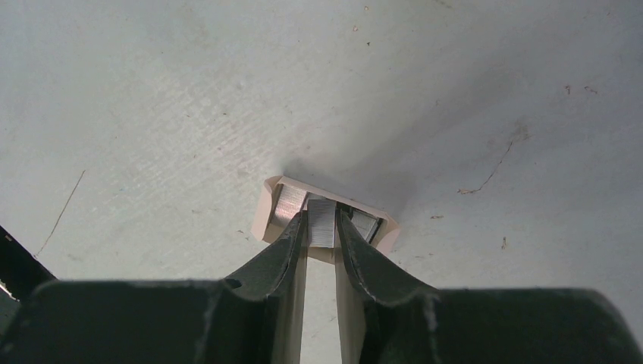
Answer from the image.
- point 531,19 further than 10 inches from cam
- No.
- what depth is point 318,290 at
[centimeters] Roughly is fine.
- 19 centimeters.
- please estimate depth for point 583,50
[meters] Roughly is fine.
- 0.13 meters.
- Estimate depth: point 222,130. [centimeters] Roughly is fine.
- 15 centimeters.
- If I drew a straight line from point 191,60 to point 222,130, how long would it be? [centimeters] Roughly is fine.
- 3 centimeters.
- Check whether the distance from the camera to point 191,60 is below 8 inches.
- Yes.
